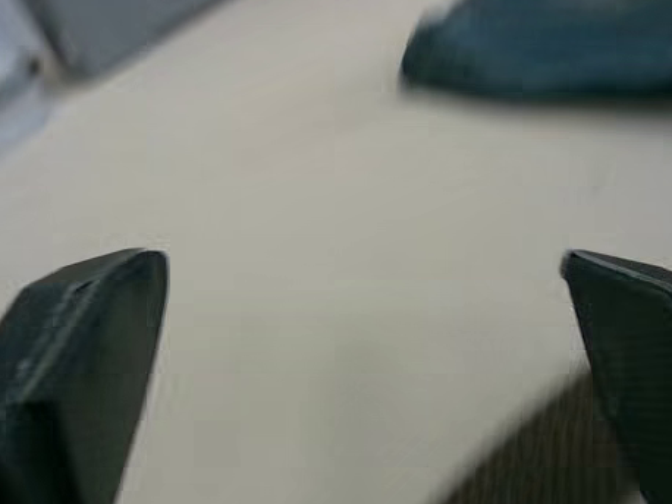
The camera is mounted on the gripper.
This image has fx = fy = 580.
The photo places point (30, 304) at a depth of 6.9 centimetres.
Looking through the camera, point (53, 465) is about 6.0 centimetres away.
The segment joining point (53, 465) and point (652, 287) has a length of 7.4 centimetres.
